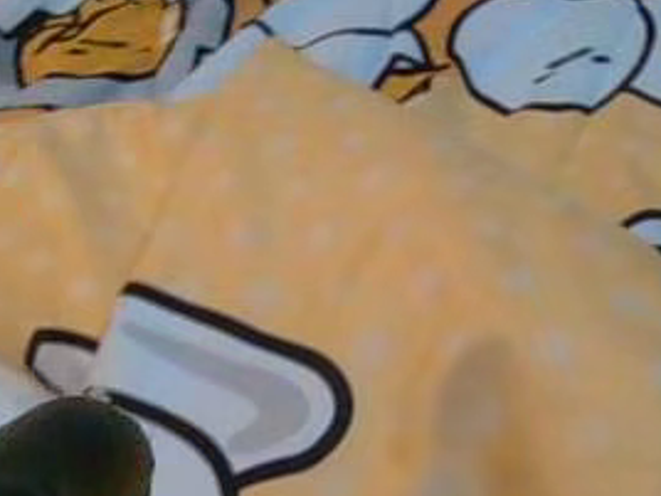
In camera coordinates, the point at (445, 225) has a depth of 30 centimetres.
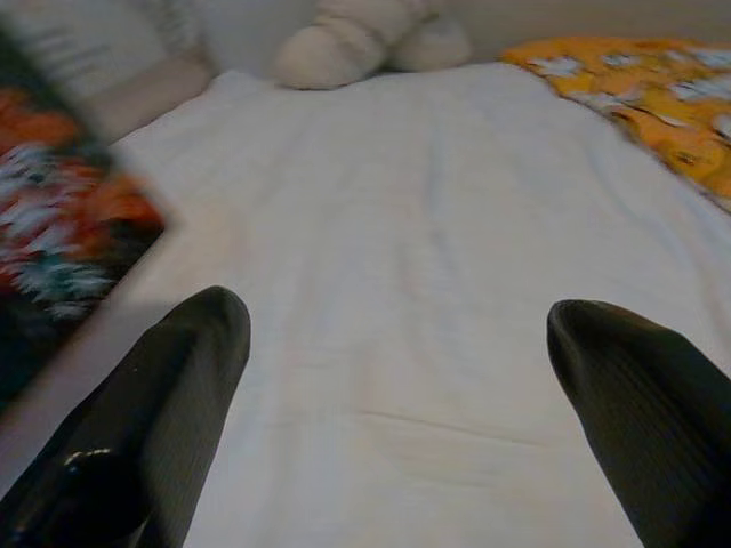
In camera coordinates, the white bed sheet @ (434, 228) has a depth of 40 centimetres.
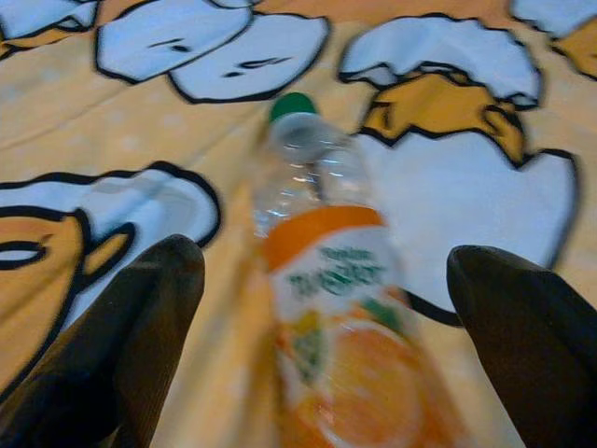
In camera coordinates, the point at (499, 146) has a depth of 18 centimetres.
